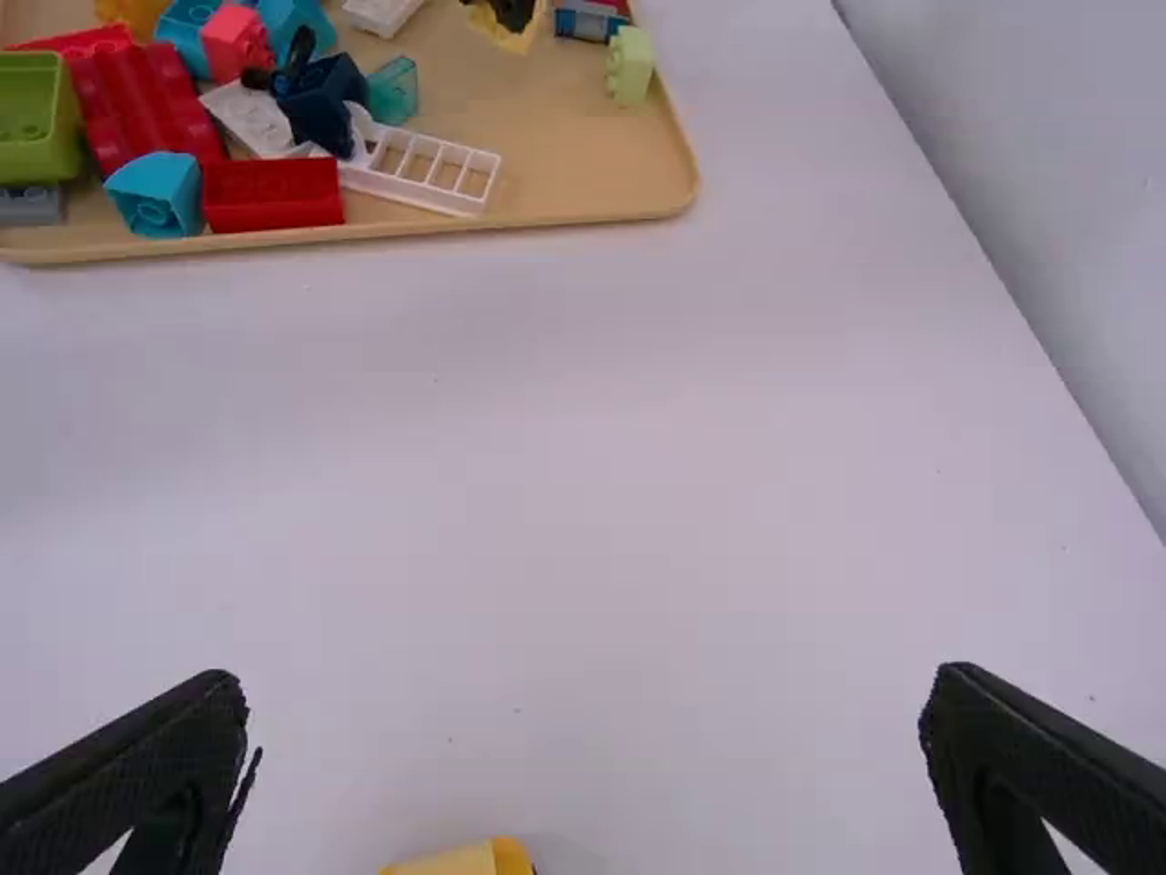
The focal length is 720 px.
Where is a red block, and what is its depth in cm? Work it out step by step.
Pixel: (276, 195)
Opposite edges: (202, 196), (341, 194)
Size in pixels = sqrt((341 - 202)^2 + (196 - 194)^2) = 139 px
Physical size ≈ 6.5 cm
Distance from the camera = focal length * physical size / size in pixels = 720 * 6.5 / 139 = 33.7 cm
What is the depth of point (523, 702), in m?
0.283
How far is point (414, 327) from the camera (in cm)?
35.7
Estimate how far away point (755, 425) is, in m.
0.360
